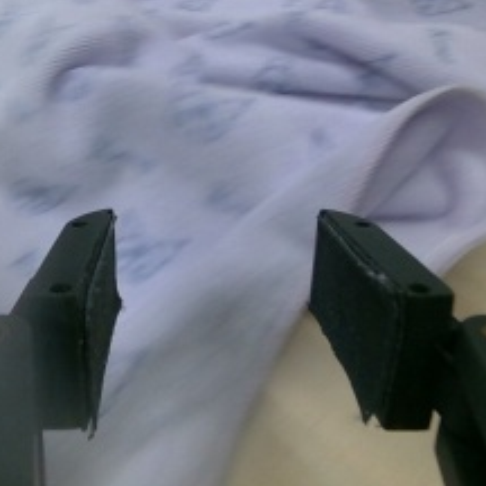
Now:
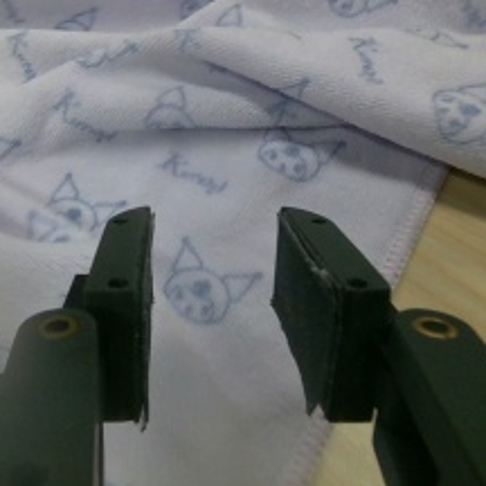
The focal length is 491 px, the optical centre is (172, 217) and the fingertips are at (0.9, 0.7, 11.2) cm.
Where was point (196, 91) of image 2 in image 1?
[298, 60]
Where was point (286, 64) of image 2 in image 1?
[375, 42]
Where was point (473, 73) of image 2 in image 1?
out of view
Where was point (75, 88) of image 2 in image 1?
[195, 54]
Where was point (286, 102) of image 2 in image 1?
[372, 74]
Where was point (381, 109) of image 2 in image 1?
[450, 82]
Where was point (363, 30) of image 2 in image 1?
[440, 25]
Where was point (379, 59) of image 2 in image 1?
[451, 46]
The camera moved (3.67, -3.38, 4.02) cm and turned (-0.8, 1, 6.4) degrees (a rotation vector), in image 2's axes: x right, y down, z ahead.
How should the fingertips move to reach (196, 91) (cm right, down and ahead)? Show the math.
Same point in image 1: (298, 60)
Lens distortion: small
With the camera's turn undone = (298, 60) rotated by (0.8, -1, -6.4) degrees = (271, 40)
Disparity in x = 271 - 196 = 75 px
Pixels from centre = 271 - 172 = 99 px
Depth = (focal length · move right - pixels from centre · move ahead) / disparity = (491 · 3.67 - 99 · 4.02) / 75 = (1801.97 - 397.98) / 75 = 1403.99 / 75 = 18.7 cm
Right of the camera = (x - centre x) · depth / focal length = (196 - 172) · 18.7 / 491 = 0.9 cm
Down from the camera = (y - centre y) · depth / focal length = (91 - 217) · 18.7 / 491 = -4.8 cm
From the fingertips = (right, down, depth) - fingertips = (0.9, -4.8, 18.7) - (0.9, 0.7, 11.2) = (0.0, -5.5, 7.5) cm
If I closed now, would that point be between the fingertips? no
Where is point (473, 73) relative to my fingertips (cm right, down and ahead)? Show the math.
Same point in image 1: out of view, so can't triangulate
Depth ≈ 16.2 cm
Right of the camera = (x - centre x) · depth / focal length = (473 - 172) · 16.2 / 491 = 9.9 cm
Down from the camera = (y - centre y) · depth / focal length = (73 - 217) · 16.2 / 491 = -4.8 cm
From the fingertips = (right, down, depth) - fingertips = (9.9, -4.8, 16.2) - (0.9, 0.7, 11.2) = (9.0, -5.5, 5.0) cm
If I closed now, would that point be between the fingertips? no
